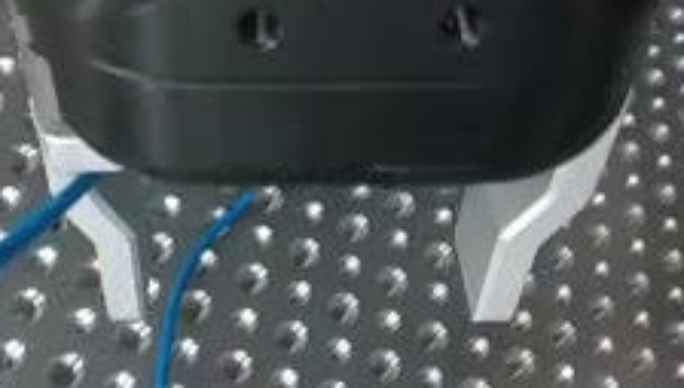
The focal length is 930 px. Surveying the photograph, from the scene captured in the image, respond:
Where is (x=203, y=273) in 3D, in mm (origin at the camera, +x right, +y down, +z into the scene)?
(-38, 22, 252)

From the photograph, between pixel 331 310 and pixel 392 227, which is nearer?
pixel 331 310

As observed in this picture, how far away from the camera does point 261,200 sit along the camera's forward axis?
27.3cm

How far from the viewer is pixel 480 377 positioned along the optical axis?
0.273m

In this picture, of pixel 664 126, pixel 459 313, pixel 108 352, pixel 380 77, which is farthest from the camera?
pixel 664 126

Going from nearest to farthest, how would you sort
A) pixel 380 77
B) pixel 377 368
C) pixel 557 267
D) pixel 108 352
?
pixel 380 77 < pixel 108 352 < pixel 377 368 < pixel 557 267

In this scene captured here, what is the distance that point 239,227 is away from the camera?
0.265 metres

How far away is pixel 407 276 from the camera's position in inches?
11.09

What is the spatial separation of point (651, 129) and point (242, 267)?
183 millimetres

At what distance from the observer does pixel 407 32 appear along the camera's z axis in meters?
0.080

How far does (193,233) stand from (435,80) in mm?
181

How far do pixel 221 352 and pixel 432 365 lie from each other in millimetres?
63

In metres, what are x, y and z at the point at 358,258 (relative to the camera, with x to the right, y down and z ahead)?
(0.005, 0.019, 0.277)

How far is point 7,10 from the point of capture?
0.274m

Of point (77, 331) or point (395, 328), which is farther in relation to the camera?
point (395, 328)

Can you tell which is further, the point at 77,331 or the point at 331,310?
the point at 331,310

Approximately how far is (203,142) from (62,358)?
0.154 metres

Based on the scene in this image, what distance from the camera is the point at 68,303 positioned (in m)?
0.231

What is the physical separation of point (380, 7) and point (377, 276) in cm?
20.4

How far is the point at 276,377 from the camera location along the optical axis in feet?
0.804

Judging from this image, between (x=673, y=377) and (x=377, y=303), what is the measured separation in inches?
3.96

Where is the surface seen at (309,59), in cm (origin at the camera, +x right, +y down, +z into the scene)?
(-0.3, -1.1, 8.1)

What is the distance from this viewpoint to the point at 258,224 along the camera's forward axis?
268mm
